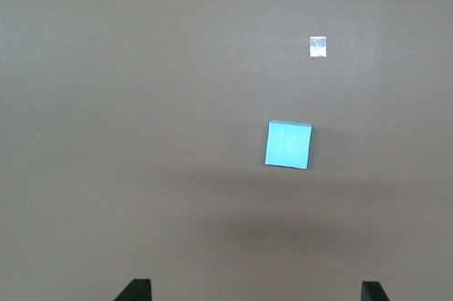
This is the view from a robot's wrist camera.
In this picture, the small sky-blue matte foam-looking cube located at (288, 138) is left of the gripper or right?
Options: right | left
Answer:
right
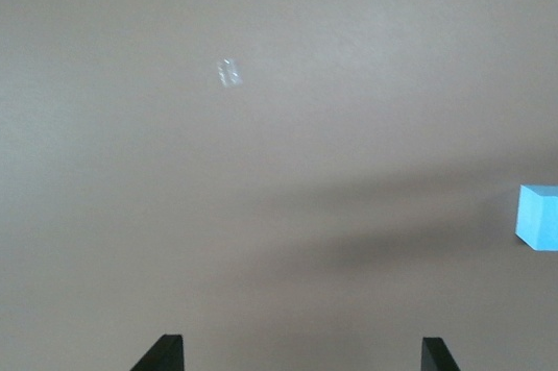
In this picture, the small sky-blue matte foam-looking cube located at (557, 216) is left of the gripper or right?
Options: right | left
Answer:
right
